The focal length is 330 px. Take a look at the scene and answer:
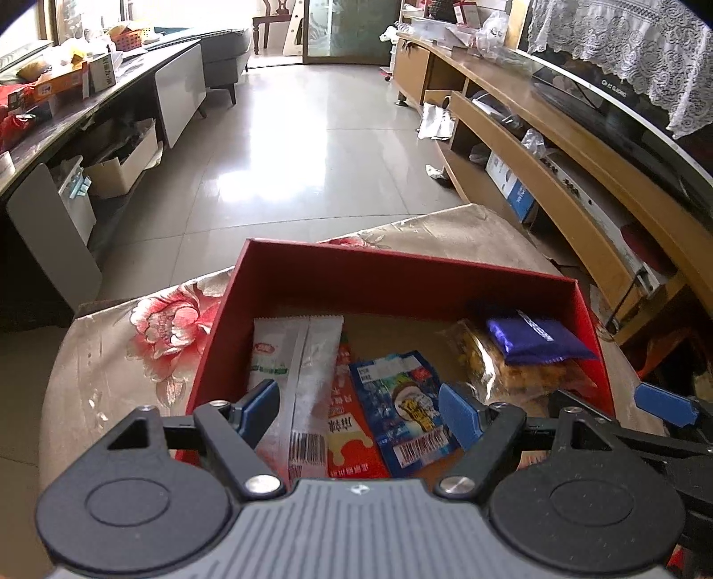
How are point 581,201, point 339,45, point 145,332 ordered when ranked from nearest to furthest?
point 145,332, point 581,201, point 339,45

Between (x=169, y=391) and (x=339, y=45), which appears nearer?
(x=169, y=391)

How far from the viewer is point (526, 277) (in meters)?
0.237

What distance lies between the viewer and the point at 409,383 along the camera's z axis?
0.233m

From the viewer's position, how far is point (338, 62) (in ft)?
6.314

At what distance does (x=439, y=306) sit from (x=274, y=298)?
13.6 cm

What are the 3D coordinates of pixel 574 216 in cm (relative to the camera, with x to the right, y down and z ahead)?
(30.9, -13.4, 39.0)

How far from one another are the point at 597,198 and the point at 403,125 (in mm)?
1030

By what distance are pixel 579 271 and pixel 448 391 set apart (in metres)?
0.622

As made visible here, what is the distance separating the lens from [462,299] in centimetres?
26.1

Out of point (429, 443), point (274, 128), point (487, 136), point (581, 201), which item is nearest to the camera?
point (429, 443)

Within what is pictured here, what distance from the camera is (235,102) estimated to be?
1.297 m

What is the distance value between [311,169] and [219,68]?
803 millimetres

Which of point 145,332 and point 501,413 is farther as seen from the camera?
point 145,332

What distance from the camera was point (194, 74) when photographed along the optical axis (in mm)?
917

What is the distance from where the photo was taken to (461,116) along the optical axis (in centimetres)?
67.0

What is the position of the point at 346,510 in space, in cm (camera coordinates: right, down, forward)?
(-0.2, 3.7, 5.3)

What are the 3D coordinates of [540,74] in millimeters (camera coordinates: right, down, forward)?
(582, -754, 741)

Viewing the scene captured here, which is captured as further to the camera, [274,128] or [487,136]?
[274,128]

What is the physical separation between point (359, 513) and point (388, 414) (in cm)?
17.0

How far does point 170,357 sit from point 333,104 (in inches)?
57.72

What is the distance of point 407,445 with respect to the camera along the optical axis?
208 mm

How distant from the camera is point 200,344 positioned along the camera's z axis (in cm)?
25.4
